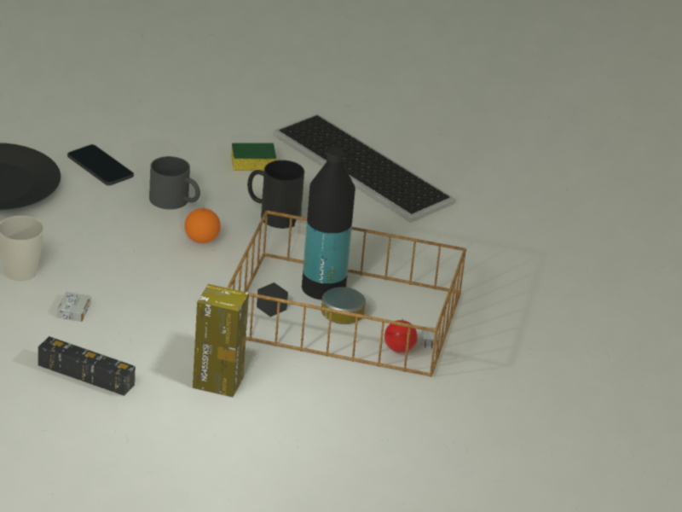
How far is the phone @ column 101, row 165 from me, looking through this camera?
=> It's about 5.02 metres away.
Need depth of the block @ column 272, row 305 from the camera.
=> Looks like 4.60 metres.
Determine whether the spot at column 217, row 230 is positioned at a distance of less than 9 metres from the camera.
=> Yes.
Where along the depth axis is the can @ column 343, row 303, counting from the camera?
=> The depth is 4.61 metres.
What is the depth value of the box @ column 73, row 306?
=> Approximately 4.55 metres.
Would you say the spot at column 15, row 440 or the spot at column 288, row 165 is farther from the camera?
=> Looks like the spot at column 288, row 165.
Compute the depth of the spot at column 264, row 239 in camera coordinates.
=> I'd estimate 4.76 metres.
